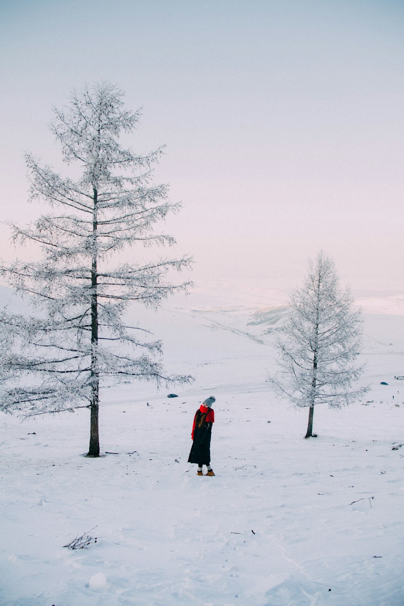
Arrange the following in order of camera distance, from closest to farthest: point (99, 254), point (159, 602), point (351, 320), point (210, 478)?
point (159, 602) → point (210, 478) → point (99, 254) → point (351, 320)

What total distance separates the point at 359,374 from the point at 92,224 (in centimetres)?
1324

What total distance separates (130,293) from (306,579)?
8.01m

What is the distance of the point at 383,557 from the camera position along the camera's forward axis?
12.9ft

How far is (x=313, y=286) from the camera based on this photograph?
15.4m

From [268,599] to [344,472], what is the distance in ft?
18.7

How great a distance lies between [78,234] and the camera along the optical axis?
9.65m

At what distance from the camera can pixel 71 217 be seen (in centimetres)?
972

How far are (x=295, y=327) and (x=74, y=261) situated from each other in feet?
34.2

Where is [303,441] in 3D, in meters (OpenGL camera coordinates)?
(4.30, -5.88, -13.31)

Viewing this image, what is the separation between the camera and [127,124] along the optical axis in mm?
10078

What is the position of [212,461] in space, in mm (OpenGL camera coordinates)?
(336, -4984, -9852)

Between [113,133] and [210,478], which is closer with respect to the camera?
[210,478]

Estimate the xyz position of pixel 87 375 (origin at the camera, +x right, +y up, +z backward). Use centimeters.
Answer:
(-348, -219, -952)

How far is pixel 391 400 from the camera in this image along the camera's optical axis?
82.6 feet

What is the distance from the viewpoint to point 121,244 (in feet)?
32.1

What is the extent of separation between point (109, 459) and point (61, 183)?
8.82 metres

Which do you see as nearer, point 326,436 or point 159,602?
point 159,602

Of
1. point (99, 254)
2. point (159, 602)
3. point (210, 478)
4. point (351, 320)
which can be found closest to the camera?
point (159, 602)

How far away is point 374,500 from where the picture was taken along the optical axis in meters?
5.93

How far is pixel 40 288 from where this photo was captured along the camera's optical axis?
9.04 metres

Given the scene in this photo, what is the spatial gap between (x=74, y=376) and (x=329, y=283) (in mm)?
11959

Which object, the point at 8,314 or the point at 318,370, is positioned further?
the point at 318,370
